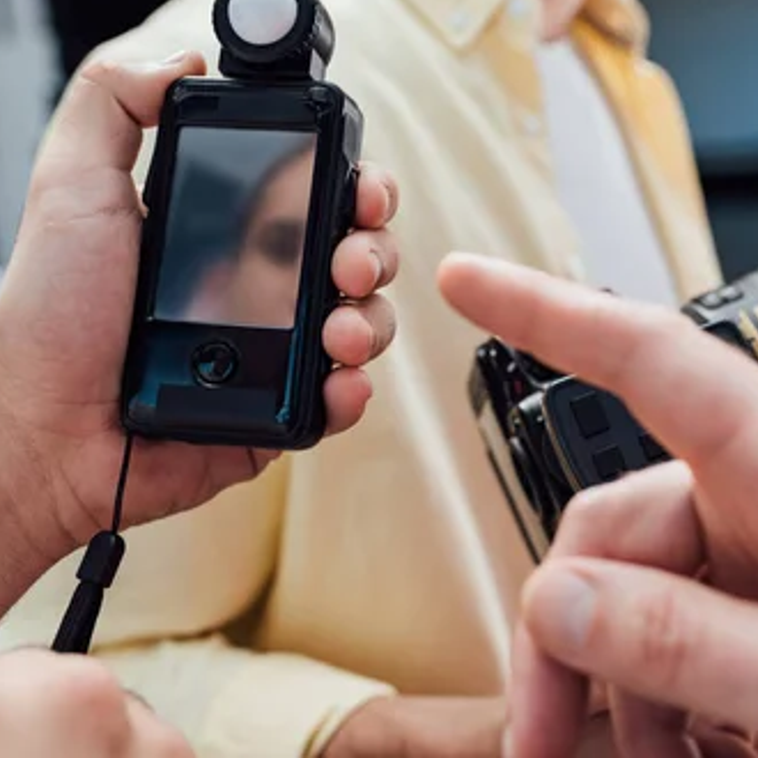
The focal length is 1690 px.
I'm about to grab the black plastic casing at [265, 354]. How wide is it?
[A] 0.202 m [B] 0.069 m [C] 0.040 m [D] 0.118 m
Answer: [B]
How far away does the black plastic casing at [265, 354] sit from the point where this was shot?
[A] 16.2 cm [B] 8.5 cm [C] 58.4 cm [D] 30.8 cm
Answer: [C]
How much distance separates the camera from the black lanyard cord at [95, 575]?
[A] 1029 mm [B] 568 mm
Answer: [B]
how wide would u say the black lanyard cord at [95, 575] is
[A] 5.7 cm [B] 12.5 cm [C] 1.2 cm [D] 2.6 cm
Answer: [C]
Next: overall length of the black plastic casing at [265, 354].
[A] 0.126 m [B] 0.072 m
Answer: [A]
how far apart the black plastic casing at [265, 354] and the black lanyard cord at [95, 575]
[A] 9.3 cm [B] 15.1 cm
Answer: [A]
